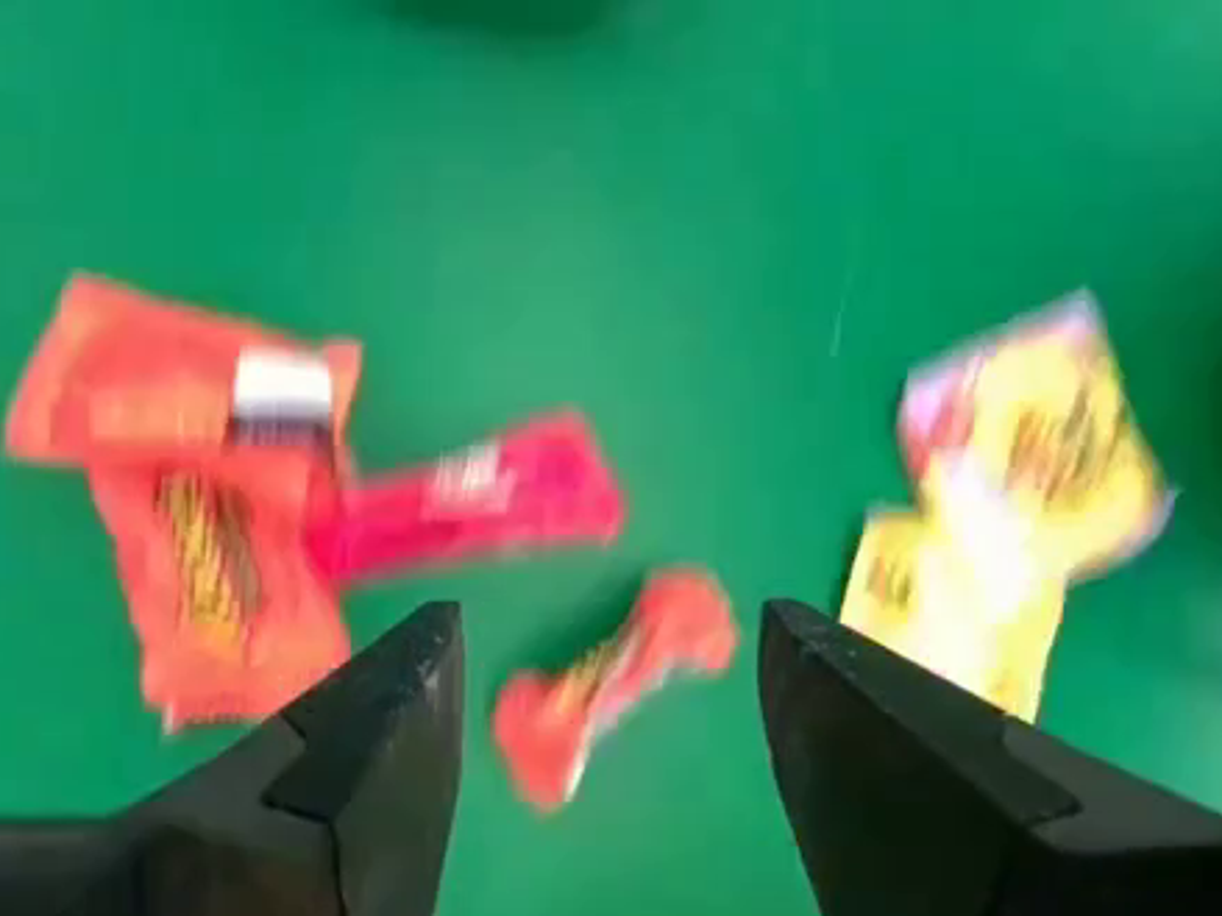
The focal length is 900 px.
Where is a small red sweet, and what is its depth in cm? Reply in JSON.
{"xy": [611, 683], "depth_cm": 25.4}
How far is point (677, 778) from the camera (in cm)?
27.5
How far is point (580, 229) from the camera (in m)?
0.276
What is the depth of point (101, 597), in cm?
24.2
